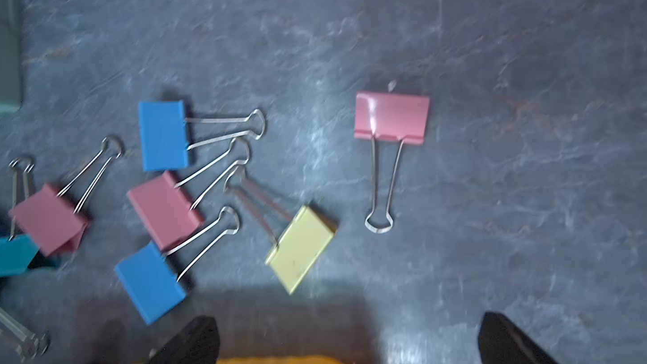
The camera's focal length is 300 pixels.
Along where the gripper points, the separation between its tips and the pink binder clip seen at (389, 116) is 14.3 centimetres.
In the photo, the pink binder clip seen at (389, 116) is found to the right of the gripper.
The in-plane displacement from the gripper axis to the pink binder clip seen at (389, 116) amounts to 3.1 centimetres to the right and 2.1 centimetres up.
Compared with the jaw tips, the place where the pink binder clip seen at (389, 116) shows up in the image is higher.
